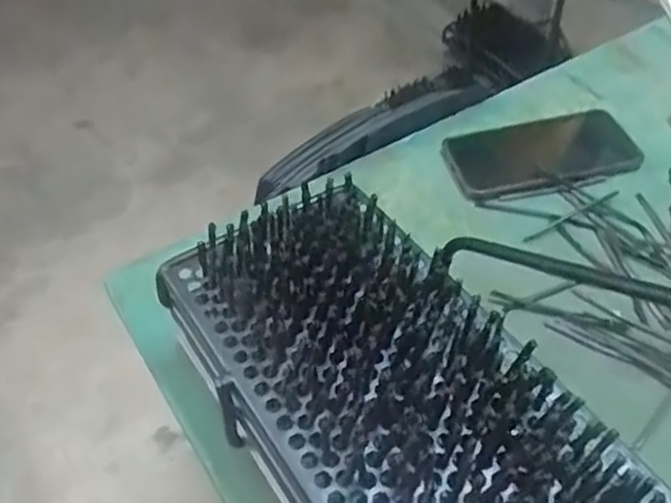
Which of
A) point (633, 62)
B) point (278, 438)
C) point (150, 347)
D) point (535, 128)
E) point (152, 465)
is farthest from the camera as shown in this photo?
point (152, 465)

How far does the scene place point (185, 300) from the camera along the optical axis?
399 millimetres

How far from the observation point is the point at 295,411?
0.344 metres

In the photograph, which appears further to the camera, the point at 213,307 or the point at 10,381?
the point at 10,381

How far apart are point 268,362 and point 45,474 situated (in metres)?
0.848

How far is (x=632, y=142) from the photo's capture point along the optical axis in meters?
0.611

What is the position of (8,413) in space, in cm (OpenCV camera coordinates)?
(-54.2, 26.9, 112.0)

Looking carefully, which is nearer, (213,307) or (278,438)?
(278,438)

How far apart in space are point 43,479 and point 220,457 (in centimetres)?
76.9

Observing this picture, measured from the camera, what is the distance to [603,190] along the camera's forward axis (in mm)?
566

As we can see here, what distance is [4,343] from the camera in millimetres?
1241

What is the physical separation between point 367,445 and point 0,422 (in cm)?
97.8

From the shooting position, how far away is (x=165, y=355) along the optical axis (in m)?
0.458

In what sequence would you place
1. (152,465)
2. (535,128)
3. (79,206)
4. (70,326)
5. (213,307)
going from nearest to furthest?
(213,307) → (535,128) → (152,465) → (70,326) → (79,206)

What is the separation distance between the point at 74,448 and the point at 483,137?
83.1 centimetres

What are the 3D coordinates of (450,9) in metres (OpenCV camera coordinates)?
(0.324, -0.682, 1.906)

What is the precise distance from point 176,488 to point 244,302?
0.756 meters

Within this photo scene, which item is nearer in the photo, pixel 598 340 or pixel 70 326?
pixel 598 340

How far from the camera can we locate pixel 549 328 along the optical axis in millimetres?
476

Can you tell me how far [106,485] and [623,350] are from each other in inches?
33.42

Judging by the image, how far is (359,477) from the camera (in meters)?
0.321

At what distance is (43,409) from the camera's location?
3.670ft

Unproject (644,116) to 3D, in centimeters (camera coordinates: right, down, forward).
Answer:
(29.3, -12.7, 63.8)
